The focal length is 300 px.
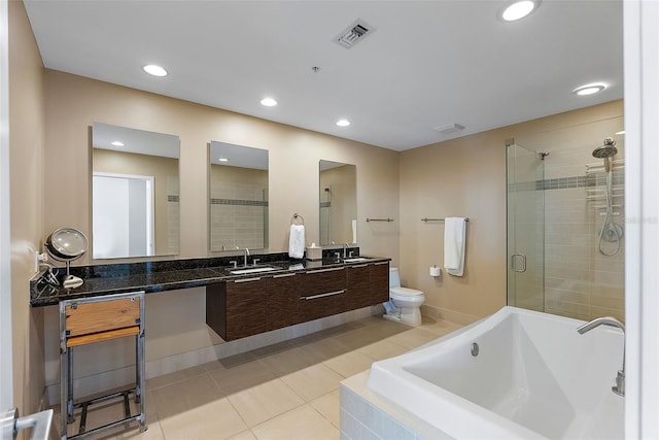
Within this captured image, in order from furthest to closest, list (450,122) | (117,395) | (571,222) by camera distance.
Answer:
(450,122) → (571,222) → (117,395)

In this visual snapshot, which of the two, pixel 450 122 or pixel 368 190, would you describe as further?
pixel 368 190

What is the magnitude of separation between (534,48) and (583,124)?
122 cm

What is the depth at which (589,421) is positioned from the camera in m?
1.78

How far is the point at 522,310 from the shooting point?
2398mm

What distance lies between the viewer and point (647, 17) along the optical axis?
33 centimetres

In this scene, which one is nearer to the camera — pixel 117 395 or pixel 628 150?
pixel 628 150

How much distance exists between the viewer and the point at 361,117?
3.26m

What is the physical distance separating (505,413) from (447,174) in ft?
9.42

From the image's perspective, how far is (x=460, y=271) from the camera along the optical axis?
386 cm

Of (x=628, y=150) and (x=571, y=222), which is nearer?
(x=628, y=150)

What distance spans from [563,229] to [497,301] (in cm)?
128

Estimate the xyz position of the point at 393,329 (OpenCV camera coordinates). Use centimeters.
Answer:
(79, 135, 371)

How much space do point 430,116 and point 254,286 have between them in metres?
2.49

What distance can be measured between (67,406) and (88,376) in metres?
0.38

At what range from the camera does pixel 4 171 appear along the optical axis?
0.51m

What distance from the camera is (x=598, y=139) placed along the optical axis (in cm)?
245

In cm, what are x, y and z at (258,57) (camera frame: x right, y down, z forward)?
(-49, -113, 208)

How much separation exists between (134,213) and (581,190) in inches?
148

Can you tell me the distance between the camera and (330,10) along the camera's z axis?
1.63 meters

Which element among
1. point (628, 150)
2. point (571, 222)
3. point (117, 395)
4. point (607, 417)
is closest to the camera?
point (628, 150)

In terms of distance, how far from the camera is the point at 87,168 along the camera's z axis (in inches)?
91.2

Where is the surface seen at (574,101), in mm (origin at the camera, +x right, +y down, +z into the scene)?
(2290, -1109, 2812)
